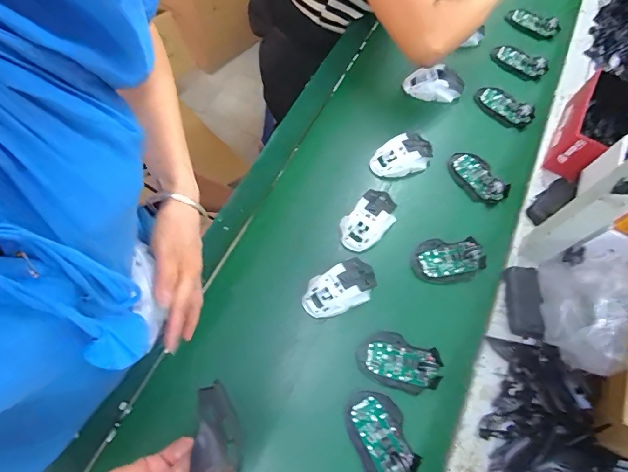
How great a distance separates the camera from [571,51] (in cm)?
86.3

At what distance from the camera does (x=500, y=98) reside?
2.481 feet

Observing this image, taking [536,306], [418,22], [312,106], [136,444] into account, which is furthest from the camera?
[312,106]

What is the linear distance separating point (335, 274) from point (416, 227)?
22.2 centimetres

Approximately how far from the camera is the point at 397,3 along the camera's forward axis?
0.64 meters

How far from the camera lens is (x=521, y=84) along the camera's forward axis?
2.605ft

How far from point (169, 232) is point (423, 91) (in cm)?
59.0

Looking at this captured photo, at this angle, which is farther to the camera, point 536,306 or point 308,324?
point 308,324

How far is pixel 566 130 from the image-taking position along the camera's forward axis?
67.4 centimetres

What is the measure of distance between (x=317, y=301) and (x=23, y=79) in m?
0.43

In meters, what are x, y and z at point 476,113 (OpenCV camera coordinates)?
(0.322, -0.243, 0.757)

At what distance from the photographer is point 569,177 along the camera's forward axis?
0.67 metres

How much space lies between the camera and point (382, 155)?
0.67 metres

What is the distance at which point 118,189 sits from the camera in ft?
0.79

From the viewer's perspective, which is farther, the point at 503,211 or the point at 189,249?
the point at 503,211

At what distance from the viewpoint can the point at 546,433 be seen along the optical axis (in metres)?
0.49

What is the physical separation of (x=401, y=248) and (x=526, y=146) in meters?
0.31

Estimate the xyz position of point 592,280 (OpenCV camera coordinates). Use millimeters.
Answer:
(379, 61, 516)

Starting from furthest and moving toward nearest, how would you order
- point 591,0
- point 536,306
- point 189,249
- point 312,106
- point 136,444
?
point 591,0, point 312,106, point 536,306, point 136,444, point 189,249

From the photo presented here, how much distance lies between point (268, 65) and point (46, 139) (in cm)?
92.9

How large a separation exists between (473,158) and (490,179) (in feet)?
0.18

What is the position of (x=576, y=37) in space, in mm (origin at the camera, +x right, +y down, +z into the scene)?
(600, -454, 889)

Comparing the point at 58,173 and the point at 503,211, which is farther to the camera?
the point at 503,211
